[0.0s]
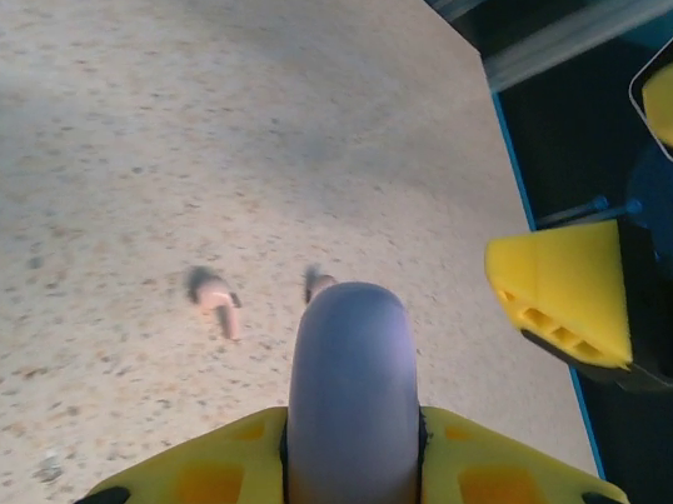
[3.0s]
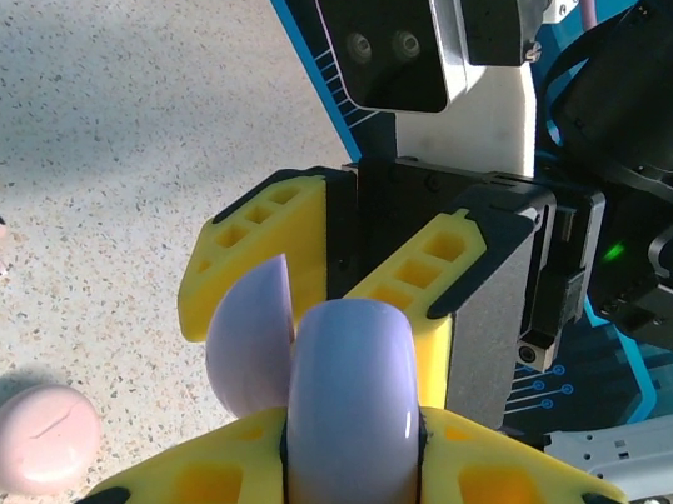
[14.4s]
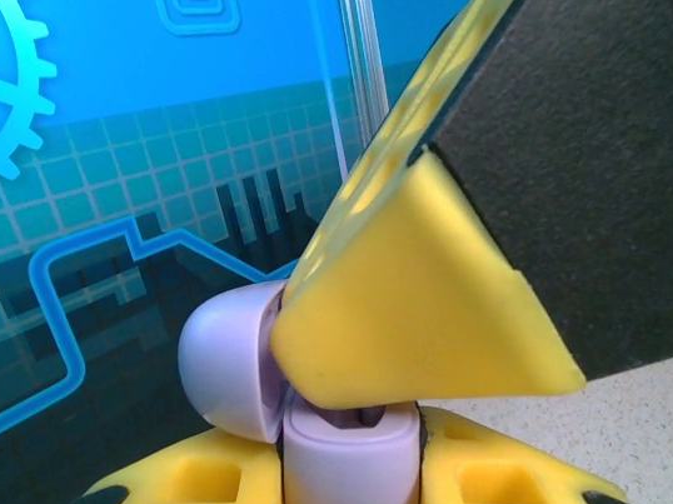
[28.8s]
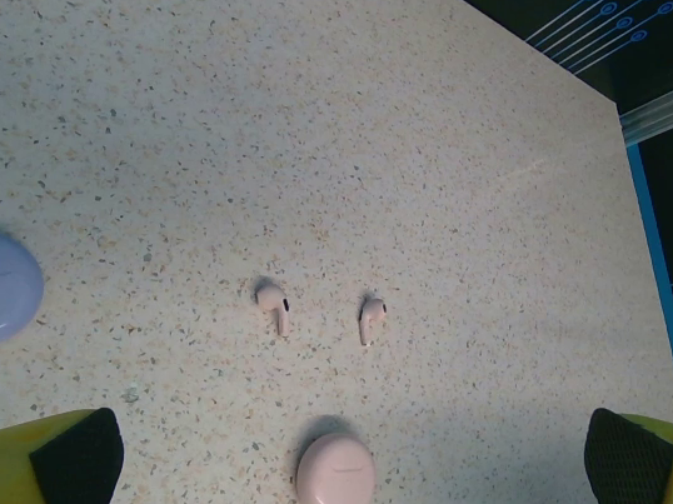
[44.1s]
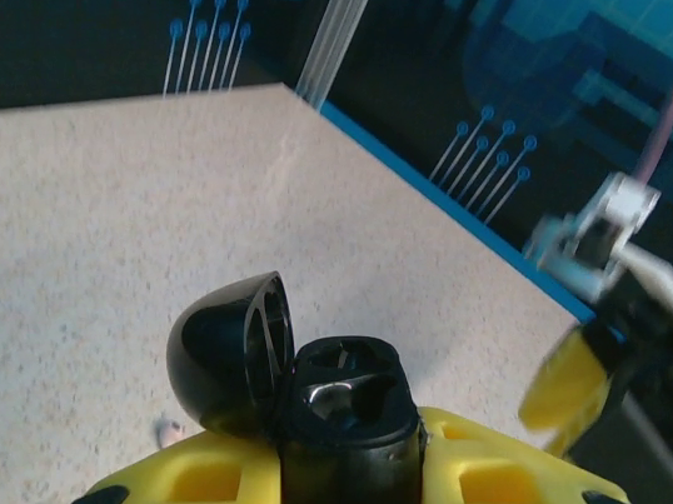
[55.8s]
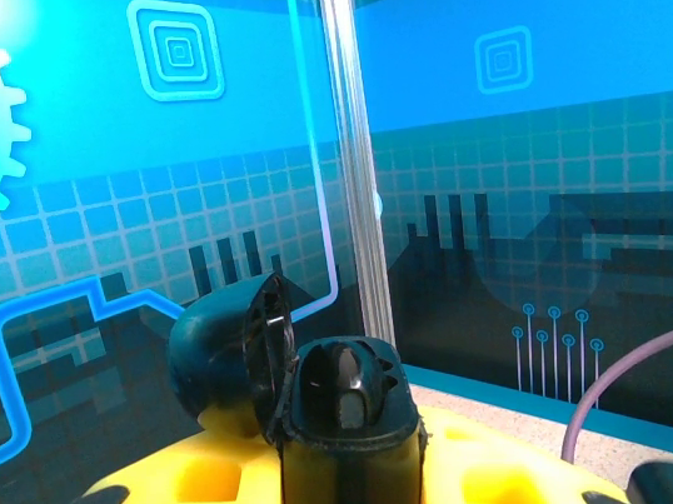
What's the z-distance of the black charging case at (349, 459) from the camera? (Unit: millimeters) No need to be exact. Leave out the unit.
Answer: 61
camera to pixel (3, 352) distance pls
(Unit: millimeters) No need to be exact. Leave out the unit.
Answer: 482
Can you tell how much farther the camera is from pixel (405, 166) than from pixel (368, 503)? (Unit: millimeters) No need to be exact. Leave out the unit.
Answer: 712
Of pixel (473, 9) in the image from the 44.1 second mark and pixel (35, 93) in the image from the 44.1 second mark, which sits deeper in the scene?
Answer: pixel (473, 9) in the image from the 44.1 second mark
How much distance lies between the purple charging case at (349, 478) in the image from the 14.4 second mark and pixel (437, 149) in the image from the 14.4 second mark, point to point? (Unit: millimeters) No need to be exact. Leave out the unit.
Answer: 42
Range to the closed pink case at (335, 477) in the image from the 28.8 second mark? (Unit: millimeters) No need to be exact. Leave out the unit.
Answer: 267
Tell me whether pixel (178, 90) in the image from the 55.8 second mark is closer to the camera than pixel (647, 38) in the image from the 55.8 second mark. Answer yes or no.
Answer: No.
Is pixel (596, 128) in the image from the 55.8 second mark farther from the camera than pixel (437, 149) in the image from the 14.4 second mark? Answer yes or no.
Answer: Yes.
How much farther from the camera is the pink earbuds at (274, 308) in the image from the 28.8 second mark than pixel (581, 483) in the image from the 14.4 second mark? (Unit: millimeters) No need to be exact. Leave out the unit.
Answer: 227
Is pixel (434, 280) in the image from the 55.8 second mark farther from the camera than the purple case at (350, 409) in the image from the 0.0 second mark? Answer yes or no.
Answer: Yes.
